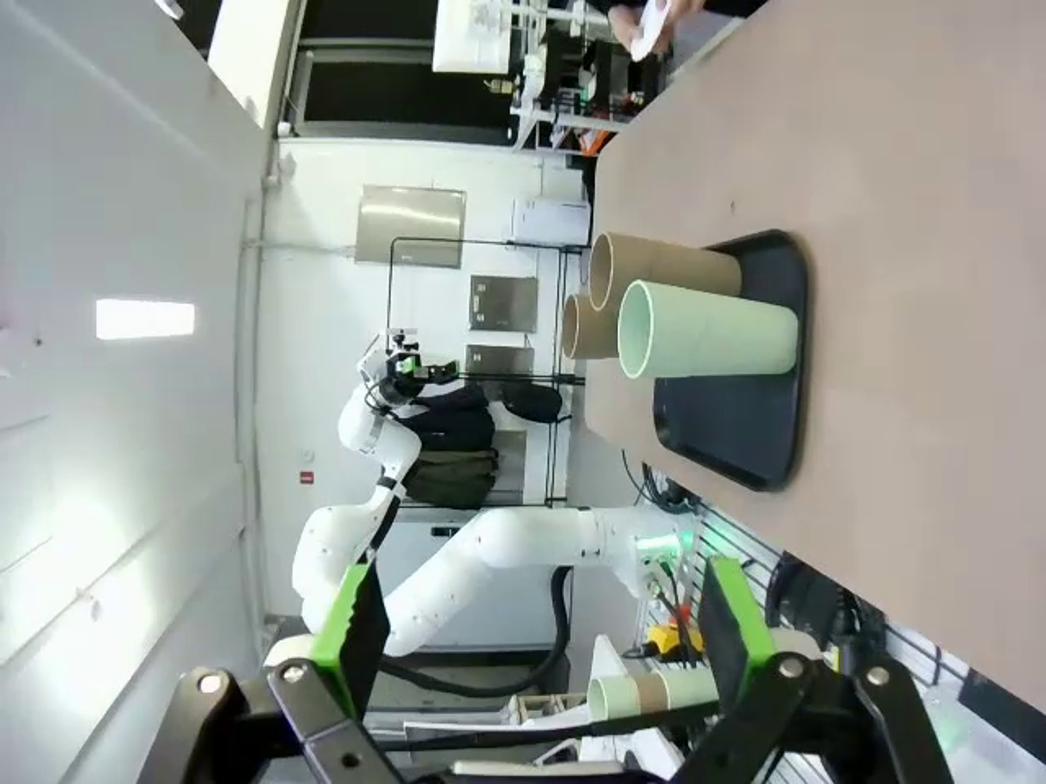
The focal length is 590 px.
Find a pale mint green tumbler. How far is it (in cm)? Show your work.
Location: (677, 334)
Endpoints: (707, 293), (707, 374)
Apparent span = 374 − 293 = 81 px
Actual span ≈ 7.2 cm
Depth = focal length × actual span ÷ apparent span = 590 × 7.2 ÷ 81 = 52.4 cm
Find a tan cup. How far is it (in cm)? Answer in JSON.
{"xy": [623, 260], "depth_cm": 57.9}
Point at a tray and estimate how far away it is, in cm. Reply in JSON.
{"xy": [736, 425], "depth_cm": 63.6}
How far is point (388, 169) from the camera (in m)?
4.155
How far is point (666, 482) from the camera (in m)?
1.082
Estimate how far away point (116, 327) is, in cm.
221.7
